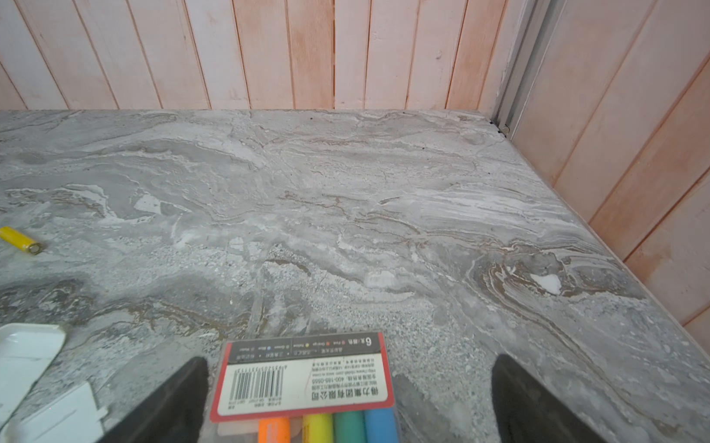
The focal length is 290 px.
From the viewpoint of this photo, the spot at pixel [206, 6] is 14.9 in away.
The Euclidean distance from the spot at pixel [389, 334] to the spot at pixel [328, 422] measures 2.6 in.
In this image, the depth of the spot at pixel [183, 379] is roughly 3.3 in.
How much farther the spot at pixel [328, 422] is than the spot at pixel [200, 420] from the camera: 2.2 in.
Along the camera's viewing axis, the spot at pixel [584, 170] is 13.9 in out.
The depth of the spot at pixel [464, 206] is 11.5 in.
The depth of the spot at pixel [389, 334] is 7.7 in.
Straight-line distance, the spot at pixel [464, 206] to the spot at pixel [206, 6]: 16.4 in.
